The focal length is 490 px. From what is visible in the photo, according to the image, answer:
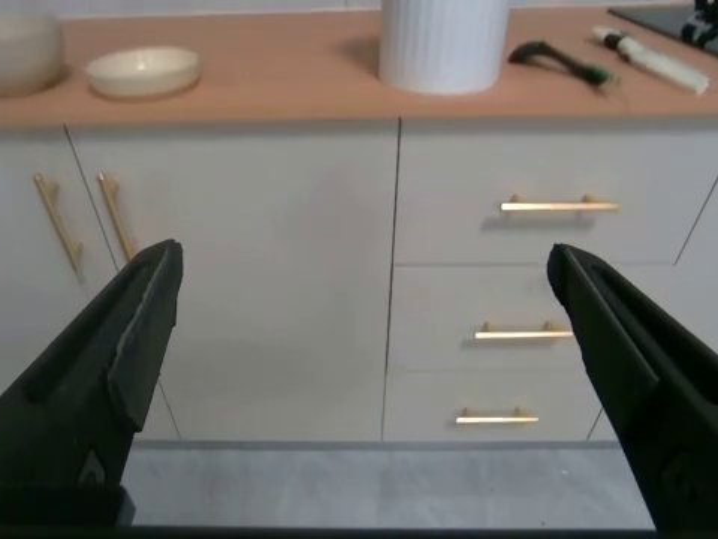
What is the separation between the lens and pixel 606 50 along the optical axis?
67.9 centimetres

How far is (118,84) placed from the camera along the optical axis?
1.652ft

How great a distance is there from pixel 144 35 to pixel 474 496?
3.310 ft

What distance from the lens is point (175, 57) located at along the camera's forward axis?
0.593 m

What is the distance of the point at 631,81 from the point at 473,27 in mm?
220

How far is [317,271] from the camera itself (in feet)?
2.145

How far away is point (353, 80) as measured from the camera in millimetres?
565

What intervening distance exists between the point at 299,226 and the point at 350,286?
115mm

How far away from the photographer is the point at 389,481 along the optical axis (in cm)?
96.5

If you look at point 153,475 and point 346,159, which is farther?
point 153,475

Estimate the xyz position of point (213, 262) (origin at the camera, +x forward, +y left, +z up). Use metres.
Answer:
(0.644, 0.191, 0.009)

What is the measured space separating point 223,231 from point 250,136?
13.5 centimetres

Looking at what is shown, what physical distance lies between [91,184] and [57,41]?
0.541ft

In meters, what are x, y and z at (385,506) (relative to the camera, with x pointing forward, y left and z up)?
(0.934, -0.051, -0.450)

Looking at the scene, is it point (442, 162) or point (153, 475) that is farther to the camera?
point (153, 475)

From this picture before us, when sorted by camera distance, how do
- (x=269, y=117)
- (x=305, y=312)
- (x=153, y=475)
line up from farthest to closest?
(x=153, y=475) → (x=305, y=312) → (x=269, y=117)

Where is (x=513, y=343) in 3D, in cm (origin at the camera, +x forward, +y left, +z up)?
(75.2, -23.4, -11.2)

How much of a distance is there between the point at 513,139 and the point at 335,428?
1.900 feet

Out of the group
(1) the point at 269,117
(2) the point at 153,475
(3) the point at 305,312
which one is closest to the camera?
(1) the point at 269,117

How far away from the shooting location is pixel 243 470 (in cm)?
99.4

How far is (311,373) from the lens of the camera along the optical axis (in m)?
0.782

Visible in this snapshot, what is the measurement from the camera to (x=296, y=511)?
3.067 ft

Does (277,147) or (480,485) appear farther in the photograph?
(480,485)
